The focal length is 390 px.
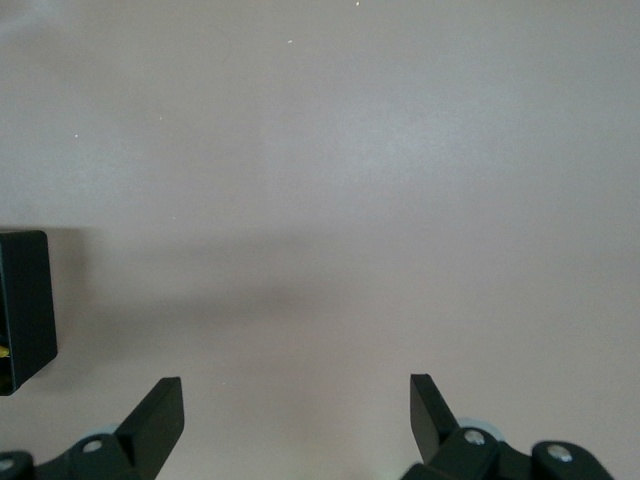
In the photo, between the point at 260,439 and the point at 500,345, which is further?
the point at 260,439

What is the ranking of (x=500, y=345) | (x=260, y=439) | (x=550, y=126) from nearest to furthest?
(x=550, y=126), (x=500, y=345), (x=260, y=439)

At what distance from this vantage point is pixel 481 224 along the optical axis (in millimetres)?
603

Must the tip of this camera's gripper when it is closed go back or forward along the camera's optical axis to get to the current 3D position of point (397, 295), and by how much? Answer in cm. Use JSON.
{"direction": "forward", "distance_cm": 46.3}

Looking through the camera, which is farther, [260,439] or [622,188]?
[260,439]

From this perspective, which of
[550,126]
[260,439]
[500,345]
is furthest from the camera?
[260,439]

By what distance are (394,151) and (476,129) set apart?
12.7cm

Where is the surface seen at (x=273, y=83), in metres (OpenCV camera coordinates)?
(-0.074, -0.238, 0.582)

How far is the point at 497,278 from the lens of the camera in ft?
2.019

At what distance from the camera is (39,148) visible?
61.0cm

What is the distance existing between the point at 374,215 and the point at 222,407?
0.422 m

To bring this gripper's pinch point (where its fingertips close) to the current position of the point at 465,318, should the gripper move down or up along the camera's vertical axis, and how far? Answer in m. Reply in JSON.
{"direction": "down", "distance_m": 0.066}

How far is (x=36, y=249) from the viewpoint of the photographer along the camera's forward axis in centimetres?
59.8

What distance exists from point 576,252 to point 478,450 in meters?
0.622

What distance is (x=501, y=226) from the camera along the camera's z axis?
0.602 meters

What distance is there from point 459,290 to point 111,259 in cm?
57.1

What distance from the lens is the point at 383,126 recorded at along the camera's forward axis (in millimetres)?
586

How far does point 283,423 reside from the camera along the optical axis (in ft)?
2.202

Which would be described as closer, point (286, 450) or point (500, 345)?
point (500, 345)

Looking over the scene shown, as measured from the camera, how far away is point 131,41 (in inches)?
22.79

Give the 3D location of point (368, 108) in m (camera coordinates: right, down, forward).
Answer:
(0.069, -0.201, 0.582)

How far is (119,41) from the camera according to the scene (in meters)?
0.579

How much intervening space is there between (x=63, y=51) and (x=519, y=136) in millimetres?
705

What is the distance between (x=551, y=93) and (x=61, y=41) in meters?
0.742

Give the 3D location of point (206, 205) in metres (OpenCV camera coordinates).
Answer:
(-0.185, -0.057, 0.615)

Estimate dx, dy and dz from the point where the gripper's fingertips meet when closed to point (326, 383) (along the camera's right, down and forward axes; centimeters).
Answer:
(1.8, 18.1, 49.2)

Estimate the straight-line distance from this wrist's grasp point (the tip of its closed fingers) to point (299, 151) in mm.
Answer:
476
